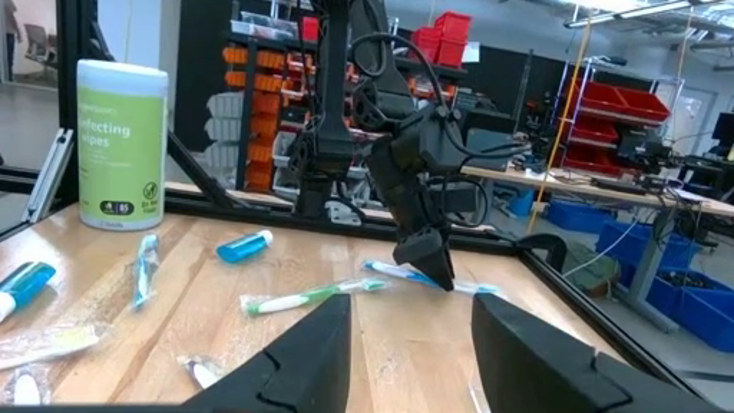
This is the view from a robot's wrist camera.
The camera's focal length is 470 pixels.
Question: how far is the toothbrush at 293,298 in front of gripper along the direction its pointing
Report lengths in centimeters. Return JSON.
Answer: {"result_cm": 35.8}

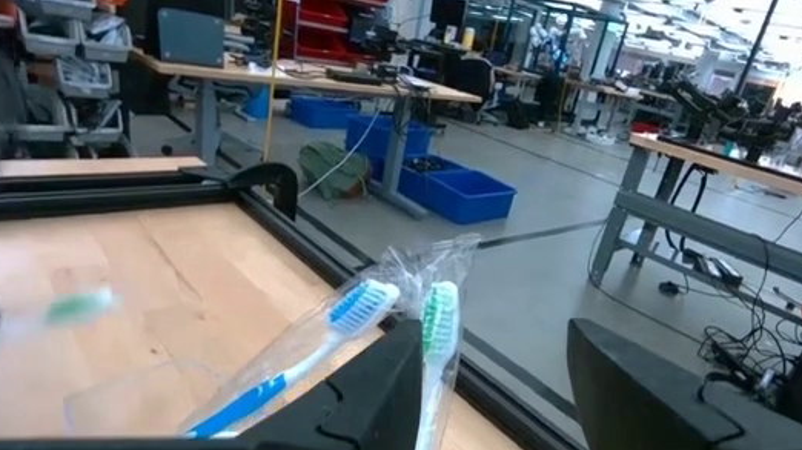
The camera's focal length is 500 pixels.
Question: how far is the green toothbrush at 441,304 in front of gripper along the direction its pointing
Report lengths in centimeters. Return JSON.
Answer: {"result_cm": 7.0}

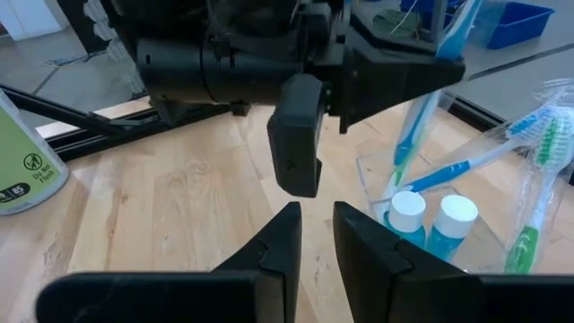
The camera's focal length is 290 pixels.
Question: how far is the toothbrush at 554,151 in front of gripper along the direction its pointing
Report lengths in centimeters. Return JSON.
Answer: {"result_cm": 3.7}

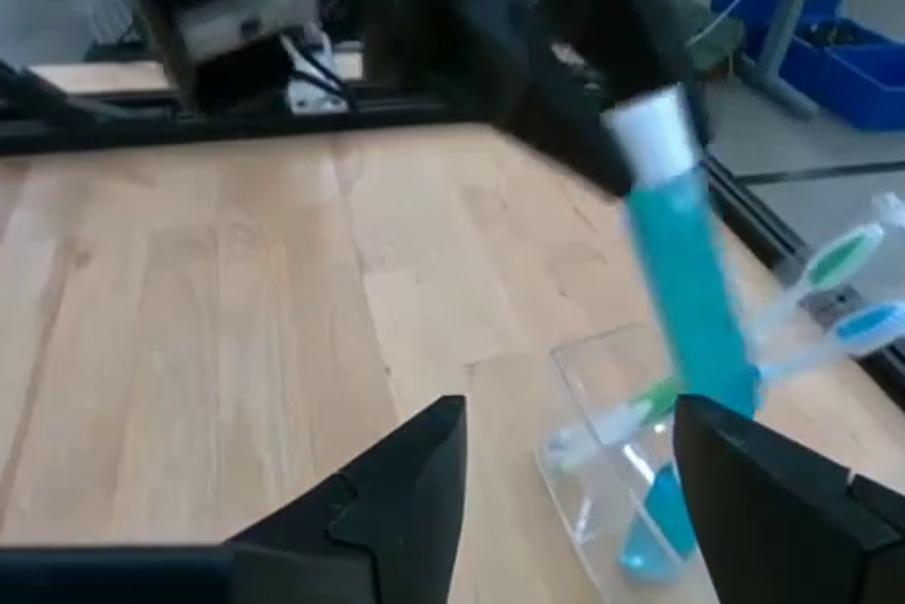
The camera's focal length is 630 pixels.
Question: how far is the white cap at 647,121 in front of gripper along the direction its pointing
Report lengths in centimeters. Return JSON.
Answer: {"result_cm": 6.6}

